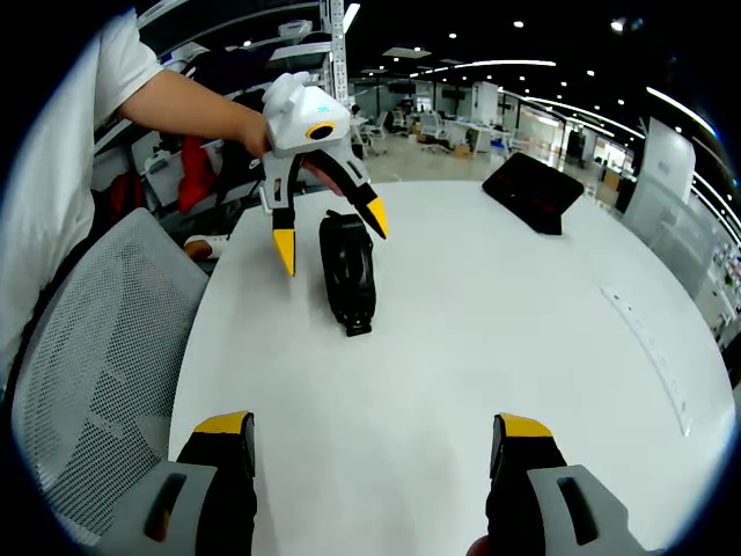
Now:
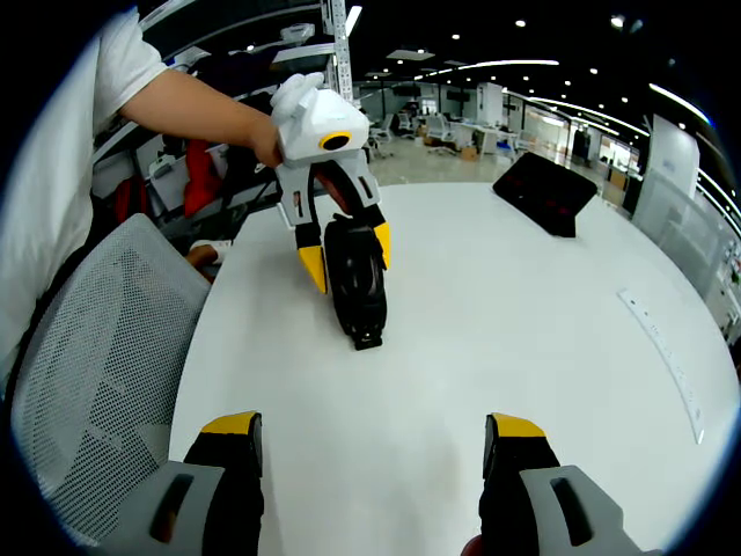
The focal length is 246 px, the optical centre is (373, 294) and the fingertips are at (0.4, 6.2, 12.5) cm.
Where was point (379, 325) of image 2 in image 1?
[368, 313]
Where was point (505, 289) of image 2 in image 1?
[490, 282]
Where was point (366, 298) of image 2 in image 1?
[357, 287]
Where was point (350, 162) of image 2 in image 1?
[336, 150]
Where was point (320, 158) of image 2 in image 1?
[307, 147]
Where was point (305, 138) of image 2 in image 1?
[293, 129]
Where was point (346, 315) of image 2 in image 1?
[338, 303]
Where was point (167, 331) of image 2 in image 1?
[166, 322]
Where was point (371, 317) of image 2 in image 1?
[361, 306]
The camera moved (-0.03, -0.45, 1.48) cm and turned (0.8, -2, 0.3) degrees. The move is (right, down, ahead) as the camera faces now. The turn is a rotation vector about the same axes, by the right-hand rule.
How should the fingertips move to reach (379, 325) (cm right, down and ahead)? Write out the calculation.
In image 1: (368, 313)
Lens distortion: small
Without the rotation = (368, 313) rotated by (-0.8, 2, -0.3) degrees = (377, 316)
Parallax in y = 316 − 325 = -9 px, too small to triangulate
Estimated depth ≈ 21.1 cm
Right of the camera = (x − centre x) × depth ÷ focal length = (379 − 373) × 21.1 ÷ 246 = 0.5 cm
Down from the camera = (y − centre y) × depth ÷ focal length = (325 − 294) × 21.1 ÷ 246 = 2.7 cm
Offset = (right, down, depth) − fingertips = (0.5, 2.7, 21.1) − (0.4, 6.2, 12.5) = (0.1, -3.5, 8.6) cm
Between the fingers? no
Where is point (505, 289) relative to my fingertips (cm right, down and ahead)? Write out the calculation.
In image 1: (490, 282)
Lens distortion: small
Without the rotation = (490, 282) rotated by (-0.8, 2, -0.3) degrees = (501, 285)
Parallax in x = 501 − 505 = -4 px, too small to triangulate
Estimated depth ≈ 25.1 cm
Right of the camera ≈ 15.0 cm
Down from the camera ≈ -0.6 cm
Offset = (right, down, depth) − fingertips = (15.0, -0.6, 25.1) − (0.4, 6.2, 12.5) = (14.6, -6.8, 12.6) cm
Between the fingers? no
